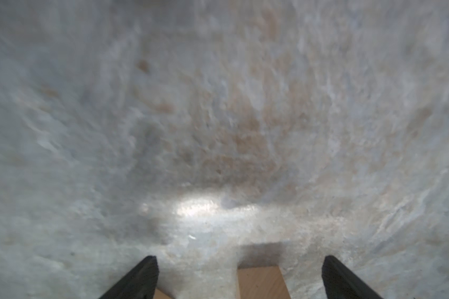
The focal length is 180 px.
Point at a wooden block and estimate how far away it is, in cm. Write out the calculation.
Location: (263, 298)
Endpoints: (236, 291), (288, 291)
Apparent size = 288 - 236 = 52 px
Physical size ≈ 3.1 cm
Depth = focal length * physical size / apparent size = 180 * 3.1 / 52 = 10.7 cm
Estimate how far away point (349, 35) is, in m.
0.082
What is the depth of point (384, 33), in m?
0.084
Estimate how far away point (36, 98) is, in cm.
7.5
